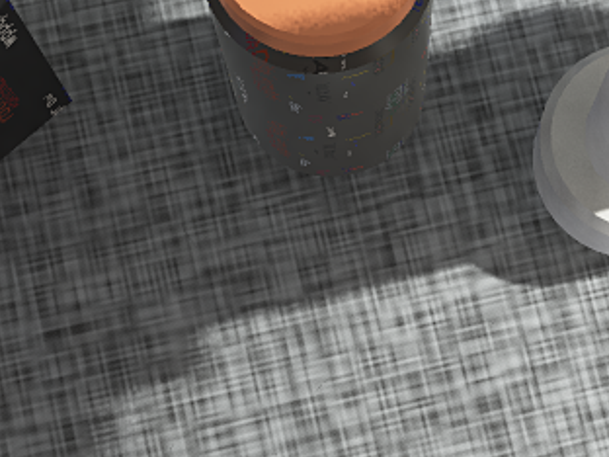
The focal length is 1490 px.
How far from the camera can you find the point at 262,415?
581 millimetres

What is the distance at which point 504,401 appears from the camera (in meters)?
0.578

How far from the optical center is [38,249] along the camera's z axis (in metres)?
0.602

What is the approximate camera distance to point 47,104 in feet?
1.971
